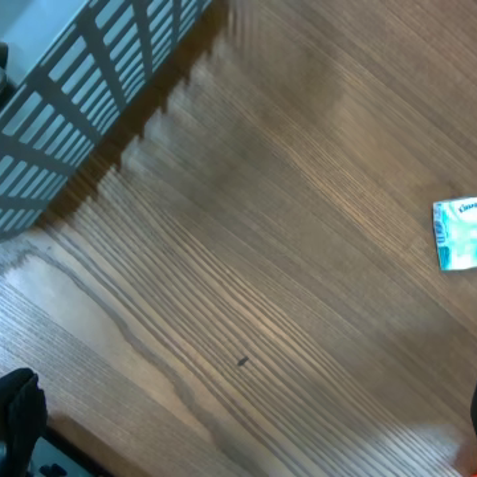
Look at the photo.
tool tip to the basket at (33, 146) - 22.4 cm
